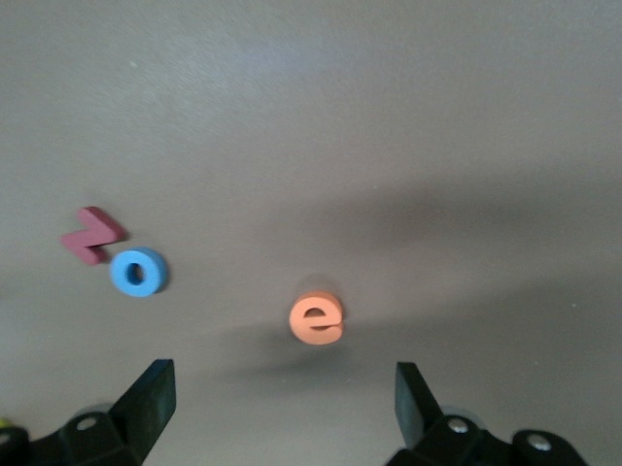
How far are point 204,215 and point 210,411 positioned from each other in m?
0.113

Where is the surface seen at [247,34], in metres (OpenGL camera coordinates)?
(-0.029, 0.087, -0.162)

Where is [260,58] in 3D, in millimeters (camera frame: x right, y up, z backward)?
(-23, 77, -164)

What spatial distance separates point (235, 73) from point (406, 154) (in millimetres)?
84

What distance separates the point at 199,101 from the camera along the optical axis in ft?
0.560

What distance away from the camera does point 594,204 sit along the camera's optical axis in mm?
165

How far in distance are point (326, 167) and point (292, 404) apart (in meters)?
0.129

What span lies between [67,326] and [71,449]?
0.132 metres

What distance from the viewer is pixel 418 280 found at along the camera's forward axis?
0.593ft

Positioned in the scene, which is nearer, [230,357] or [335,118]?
[335,118]

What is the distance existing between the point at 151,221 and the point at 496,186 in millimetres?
164

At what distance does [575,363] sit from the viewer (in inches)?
7.20

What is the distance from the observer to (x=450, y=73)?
0.158 metres

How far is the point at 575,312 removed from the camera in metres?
0.177

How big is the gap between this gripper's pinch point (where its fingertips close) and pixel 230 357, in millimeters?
50

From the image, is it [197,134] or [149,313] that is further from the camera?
[149,313]

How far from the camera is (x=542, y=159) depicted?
16.3 centimetres

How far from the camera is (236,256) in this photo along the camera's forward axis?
18.7 cm

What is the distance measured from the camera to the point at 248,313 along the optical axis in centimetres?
19.4

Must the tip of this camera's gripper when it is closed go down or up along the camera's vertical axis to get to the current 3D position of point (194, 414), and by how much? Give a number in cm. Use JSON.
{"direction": "down", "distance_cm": 4.2}

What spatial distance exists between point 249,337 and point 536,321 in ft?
0.469

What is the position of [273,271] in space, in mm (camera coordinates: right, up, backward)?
(-20, -18, -187)

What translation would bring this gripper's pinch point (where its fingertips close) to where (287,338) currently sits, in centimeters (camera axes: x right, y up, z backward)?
(-0.3, 0.6, -3.1)

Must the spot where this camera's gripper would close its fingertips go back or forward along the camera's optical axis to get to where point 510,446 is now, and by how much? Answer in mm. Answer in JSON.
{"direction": "back", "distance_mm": 63}

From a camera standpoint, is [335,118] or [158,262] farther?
[158,262]
